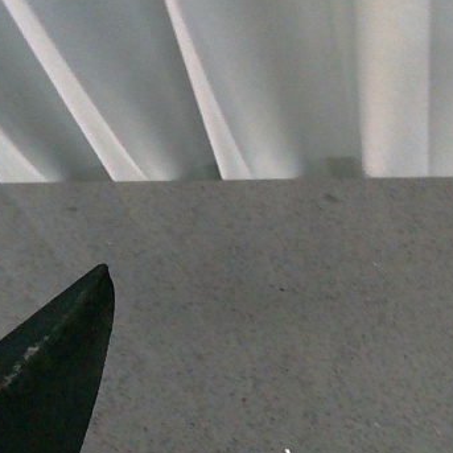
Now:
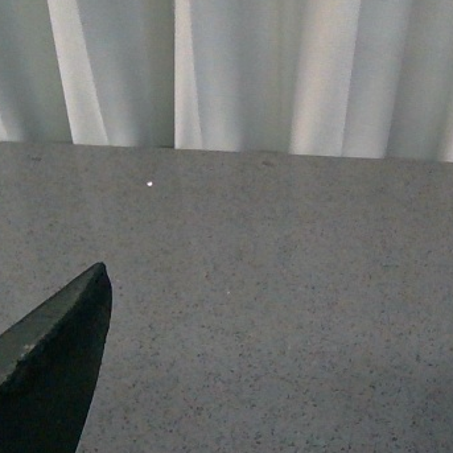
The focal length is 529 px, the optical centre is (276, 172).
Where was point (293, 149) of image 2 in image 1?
[364, 173]
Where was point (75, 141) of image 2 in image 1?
[112, 179]
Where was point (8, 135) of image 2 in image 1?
[43, 176]
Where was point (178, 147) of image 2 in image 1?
[225, 178]
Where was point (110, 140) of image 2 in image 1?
[147, 176]
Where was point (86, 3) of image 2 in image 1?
[67, 44]
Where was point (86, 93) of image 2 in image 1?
[104, 135]
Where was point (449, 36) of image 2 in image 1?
out of view
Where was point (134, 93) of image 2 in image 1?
[160, 124]
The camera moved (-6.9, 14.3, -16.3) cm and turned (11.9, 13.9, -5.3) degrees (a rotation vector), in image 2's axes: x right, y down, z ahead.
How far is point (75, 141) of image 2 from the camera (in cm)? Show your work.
In image 1: (112, 179)
Lens distortion: small
With the camera's turn undone = (112, 179) rotated by (-11.9, -13.9, 5.3) degrees = (-55, 275)
Shift in y = 275 - 141 = 134 px
Pixels from centre = 275 - 172 = 103 px
Depth = (focal length * move down - pixels from centre * move ahead) / shift = (529 * 14.3 - 103 * (-16.3)) / 134 = (7564.7 - (-1678.9)) / 134 = 9243.6 / 134 = 69.0 cm
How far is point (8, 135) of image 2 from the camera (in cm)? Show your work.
In image 1: (43, 176)
Lens distortion: small
With the camera's turn undone = (43, 176) rotated by (-11.9, -13.9, 5.3) degrees = (-145, 265)
Shift in x = -145 - 8 = -153 px
Pixels from centre = -145 - 276 = -421 px
Depth = (focal length * move right - pixels from centre * move ahead) / shift = (529 * (-6.9) - (-421) * (-16.3)) / (-153) = (-3650.1 - 6862.3) / (-153) = -10512.4 / (-153) = 68.7 cm
